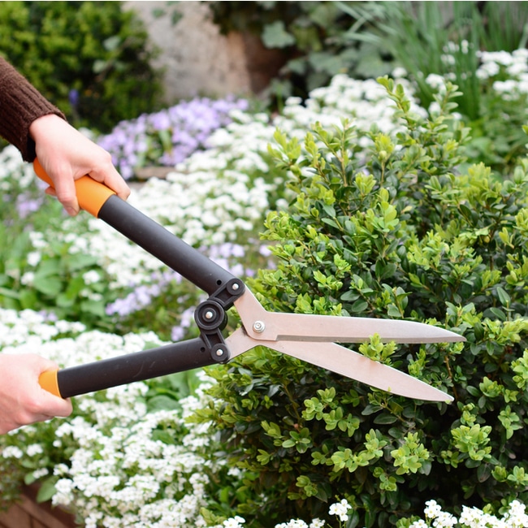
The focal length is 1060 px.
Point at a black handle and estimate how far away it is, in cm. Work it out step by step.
Pixel: (134, 367)
Edges: (58, 385), (215, 351)
Apparent span = sqrt((215 - 58)^2 + (385 - 351)^2) = 161 px
Physical span ≈ 18.8 cm
Depth = focal length * physical span / apparent span = 1060 * 18.8 / 161 = 123.8 cm
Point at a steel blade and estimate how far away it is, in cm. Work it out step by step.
Pixel: (332, 326)
Edges: (241, 318), (464, 338)
Apparent span = sqrt((464 - 241)^2 + (338 - 318)^2) = 224 px
Physical span ≈ 25.7 cm
Depth = focal length * physical span / apparent span = 1060 * 25.7 / 224 = 121.6 cm
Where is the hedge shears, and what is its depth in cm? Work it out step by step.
Pixel: (252, 316)
Edges: (37, 173), (450, 397)
Apparent span = sqrt((450 - 37)^2 + (397 - 173)^2) = 470 px
Physical span ≈ 54.8 cm
Depth = focal length * physical span / apparent span = 1060 * 54.8 / 470 = 123.6 cm
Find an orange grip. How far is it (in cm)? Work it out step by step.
Pixel: (83, 189)
Edges: (33, 167), (106, 201)
Apparent span = sqrt((106 - 33)^2 + (201 - 167)^2) = 81 px
Physical span ≈ 10.1 cm
Depth = focal length * physical span / apparent span = 1060 * 10.1 / 81 = 132.2 cm
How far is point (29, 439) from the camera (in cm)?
178.3
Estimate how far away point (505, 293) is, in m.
1.306
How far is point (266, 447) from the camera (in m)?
1.401
